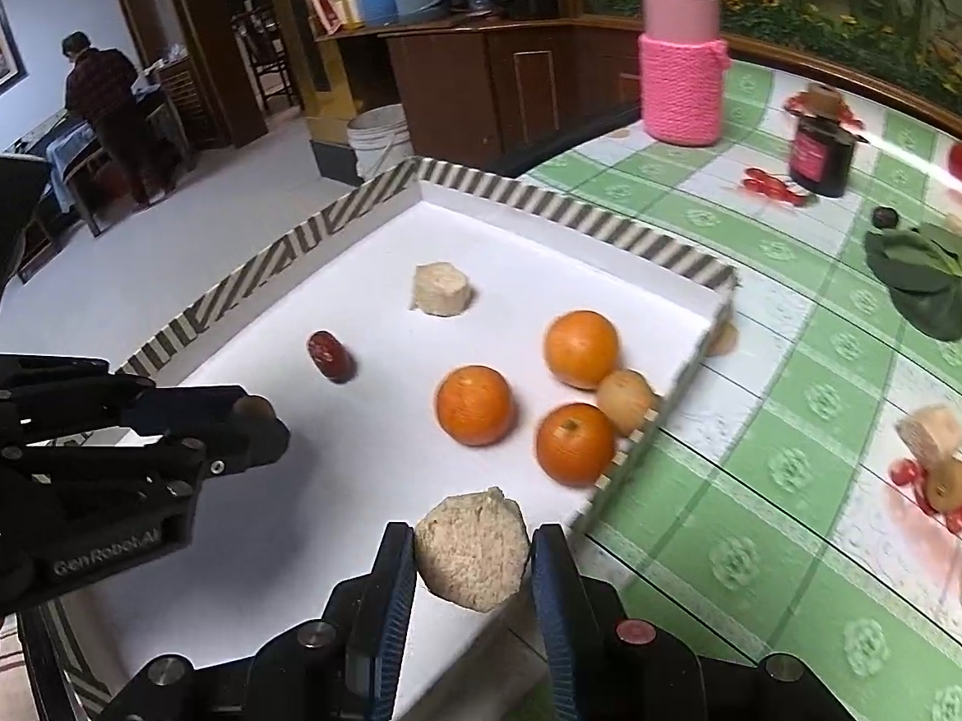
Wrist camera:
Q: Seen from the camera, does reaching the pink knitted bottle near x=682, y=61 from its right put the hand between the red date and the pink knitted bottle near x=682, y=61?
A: no
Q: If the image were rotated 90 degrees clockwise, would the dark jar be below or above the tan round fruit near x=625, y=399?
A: below
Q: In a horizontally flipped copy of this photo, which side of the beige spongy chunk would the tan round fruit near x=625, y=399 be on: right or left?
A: left
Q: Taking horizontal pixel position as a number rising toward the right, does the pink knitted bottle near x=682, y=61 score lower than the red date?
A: no
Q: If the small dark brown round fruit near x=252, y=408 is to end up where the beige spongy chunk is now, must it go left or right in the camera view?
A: right
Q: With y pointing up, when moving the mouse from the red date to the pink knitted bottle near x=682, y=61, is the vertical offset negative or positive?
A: positive
